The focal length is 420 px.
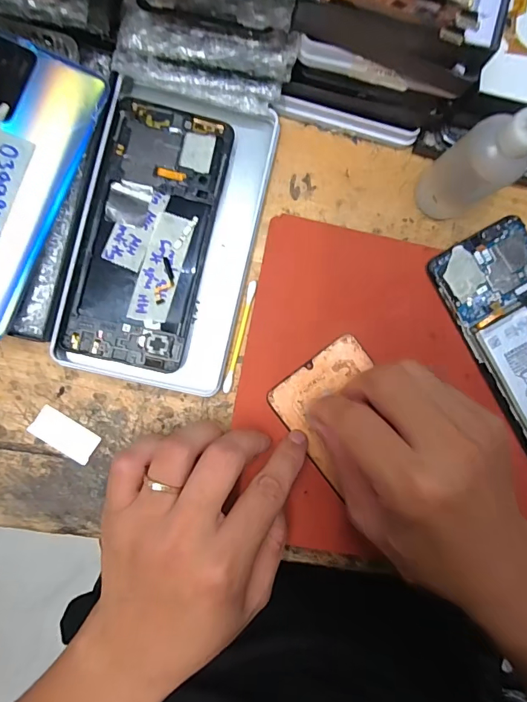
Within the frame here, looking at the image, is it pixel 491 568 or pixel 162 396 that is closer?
pixel 491 568

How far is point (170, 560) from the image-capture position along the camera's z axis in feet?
0.673

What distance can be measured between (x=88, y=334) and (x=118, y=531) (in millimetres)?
113

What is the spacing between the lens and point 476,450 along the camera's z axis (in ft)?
0.643

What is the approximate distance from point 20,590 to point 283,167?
1.065m

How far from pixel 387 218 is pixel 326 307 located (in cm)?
7.5

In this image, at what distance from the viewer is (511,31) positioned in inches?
9.78

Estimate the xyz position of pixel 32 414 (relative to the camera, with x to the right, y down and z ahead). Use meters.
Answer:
(-0.140, 0.038, 0.257)

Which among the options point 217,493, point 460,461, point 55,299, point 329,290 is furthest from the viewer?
point 329,290

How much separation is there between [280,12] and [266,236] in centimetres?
11.3

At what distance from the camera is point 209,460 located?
0.695ft

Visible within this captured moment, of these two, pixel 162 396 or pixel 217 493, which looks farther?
pixel 162 396

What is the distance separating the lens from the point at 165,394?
0.867 feet

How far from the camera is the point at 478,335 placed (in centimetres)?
27.3

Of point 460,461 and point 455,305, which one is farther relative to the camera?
point 455,305

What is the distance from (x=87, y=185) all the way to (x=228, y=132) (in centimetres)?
9.1

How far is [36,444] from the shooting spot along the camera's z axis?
10.06 inches

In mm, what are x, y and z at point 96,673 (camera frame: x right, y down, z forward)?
(-87, 168, 220)

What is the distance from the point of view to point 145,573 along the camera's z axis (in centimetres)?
21.0

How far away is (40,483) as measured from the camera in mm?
255

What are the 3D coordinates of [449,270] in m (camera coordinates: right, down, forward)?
(0.119, -0.051, 0.271)

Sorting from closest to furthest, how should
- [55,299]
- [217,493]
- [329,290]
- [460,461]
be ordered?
[460,461] < [217,493] < [55,299] < [329,290]

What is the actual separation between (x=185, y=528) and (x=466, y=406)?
0.153 m
